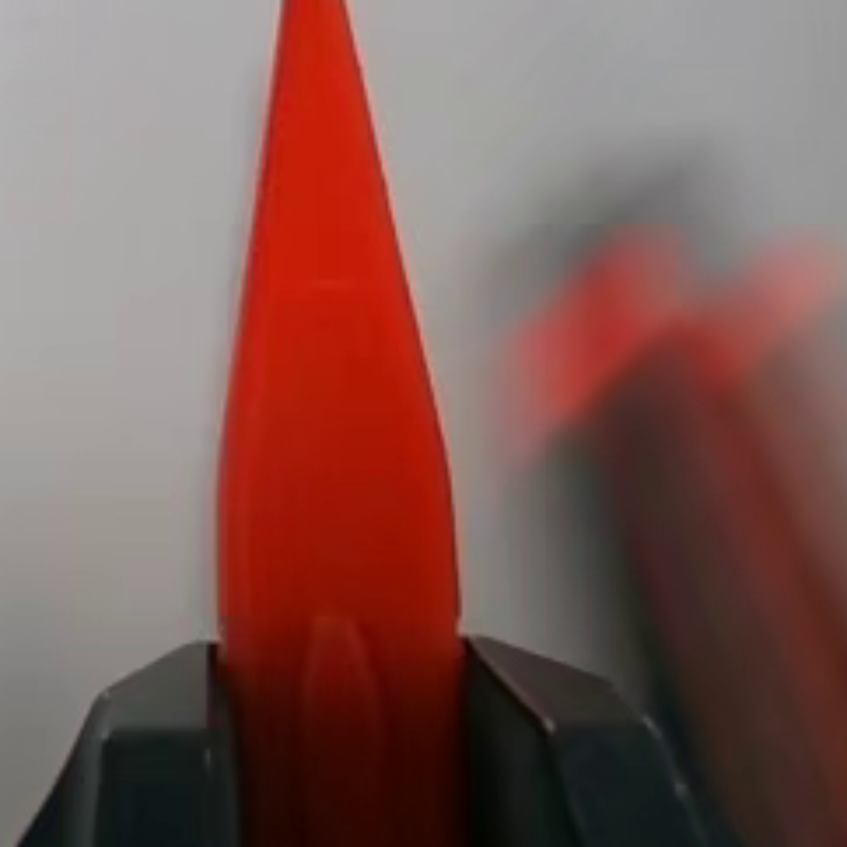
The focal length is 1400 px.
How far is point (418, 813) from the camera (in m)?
0.085
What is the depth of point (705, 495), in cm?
14.5
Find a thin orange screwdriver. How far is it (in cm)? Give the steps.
Position in the image: (337, 474)
Edge pixels: (219, 611), (461, 601)
Apparent span = sqrt((461 - 219)^2 + (611 - 601)^2) = 242 px
Physical span ≈ 1.5 cm
Distance from the camera = focal length * physical span / apparent span = 1400 * 1.5 / 242 = 8.7 cm
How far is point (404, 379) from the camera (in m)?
0.092
